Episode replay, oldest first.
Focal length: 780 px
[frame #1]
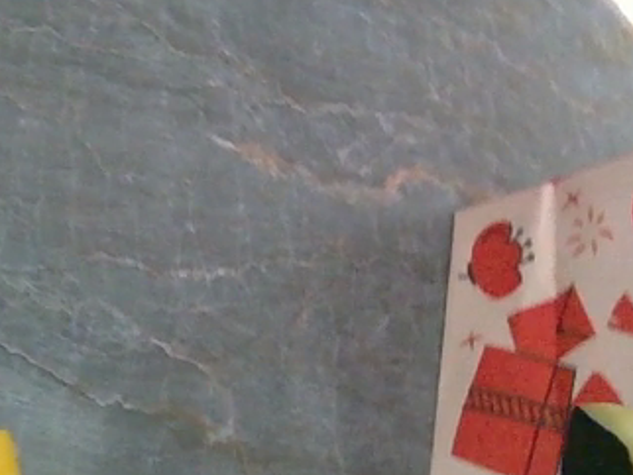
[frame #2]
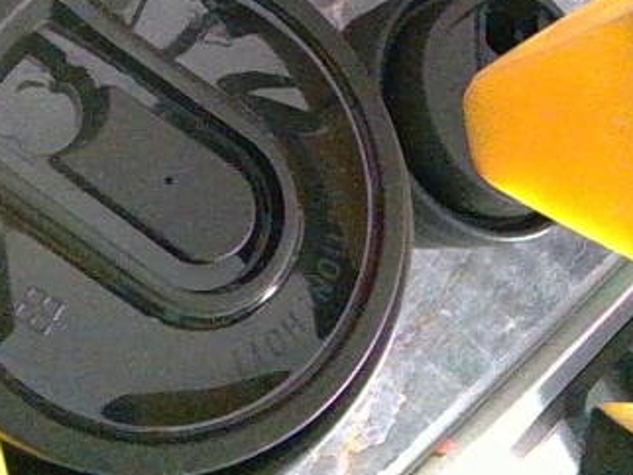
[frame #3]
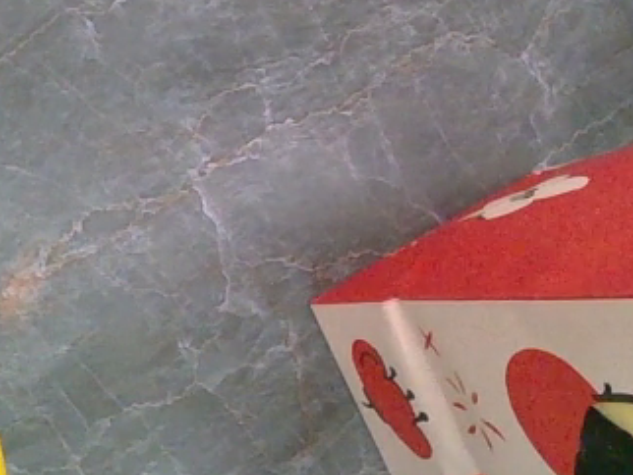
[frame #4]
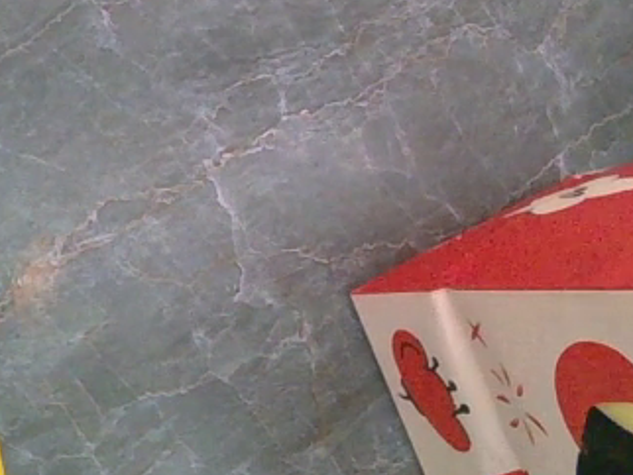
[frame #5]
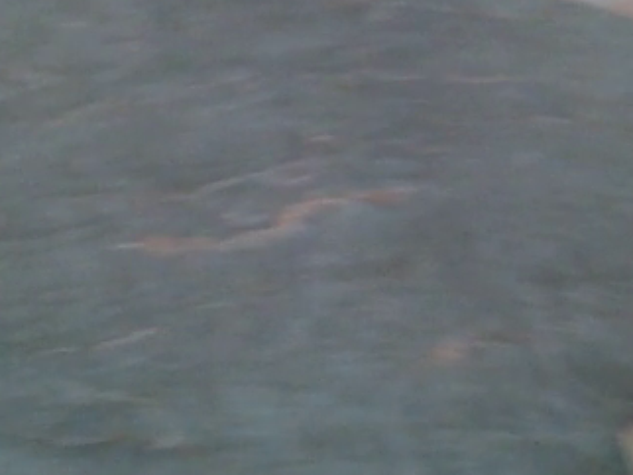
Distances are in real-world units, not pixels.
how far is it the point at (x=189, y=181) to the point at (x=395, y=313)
13.5 centimetres

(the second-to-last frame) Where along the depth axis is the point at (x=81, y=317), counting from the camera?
22.3 centimetres

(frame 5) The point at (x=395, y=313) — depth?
43.0 centimetres

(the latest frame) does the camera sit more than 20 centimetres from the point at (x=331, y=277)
yep

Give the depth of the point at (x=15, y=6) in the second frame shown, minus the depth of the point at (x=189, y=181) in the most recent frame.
-33.0 centimetres

